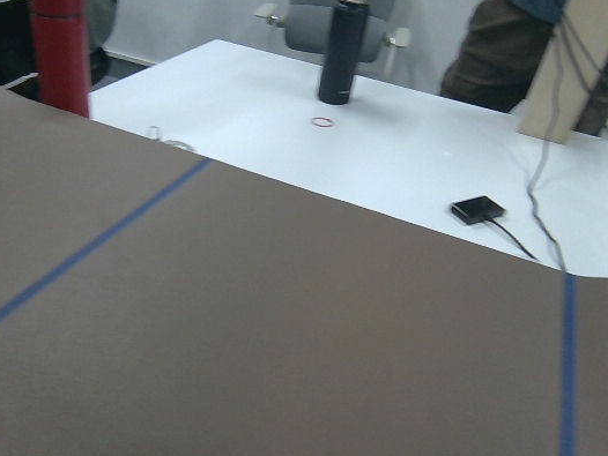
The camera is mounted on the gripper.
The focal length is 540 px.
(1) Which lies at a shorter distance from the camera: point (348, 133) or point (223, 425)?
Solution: point (223, 425)
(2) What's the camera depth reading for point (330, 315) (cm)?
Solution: 43.3 cm
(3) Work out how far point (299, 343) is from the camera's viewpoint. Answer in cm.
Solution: 40.6 cm
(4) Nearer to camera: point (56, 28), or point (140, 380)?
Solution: point (140, 380)
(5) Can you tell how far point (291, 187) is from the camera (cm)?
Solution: 59.1 cm
